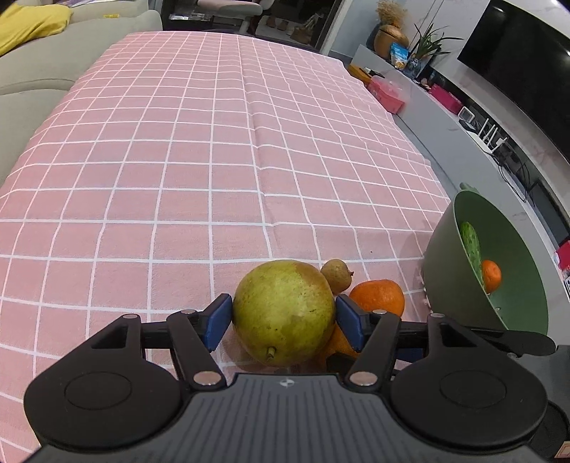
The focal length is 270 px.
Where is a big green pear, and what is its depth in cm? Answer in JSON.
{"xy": [285, 313], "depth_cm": 12.1}
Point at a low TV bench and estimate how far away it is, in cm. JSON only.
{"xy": [445, 118], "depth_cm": 138.2}
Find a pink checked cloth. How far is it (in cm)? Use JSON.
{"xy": [214, 160], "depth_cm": 26.5}
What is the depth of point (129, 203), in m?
0.20
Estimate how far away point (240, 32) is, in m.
1.61
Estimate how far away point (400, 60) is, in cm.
168.9
